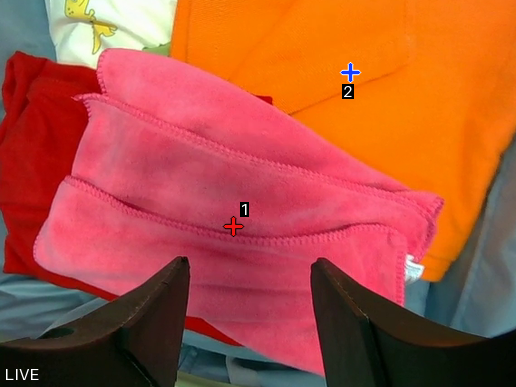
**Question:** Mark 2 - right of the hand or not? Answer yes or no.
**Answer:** yes

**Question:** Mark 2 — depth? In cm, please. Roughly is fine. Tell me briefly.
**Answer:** Roughly 24 centimetres.

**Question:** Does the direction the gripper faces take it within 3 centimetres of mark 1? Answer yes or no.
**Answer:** no

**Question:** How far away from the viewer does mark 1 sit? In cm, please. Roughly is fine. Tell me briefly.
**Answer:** Close to 23 centimetres.

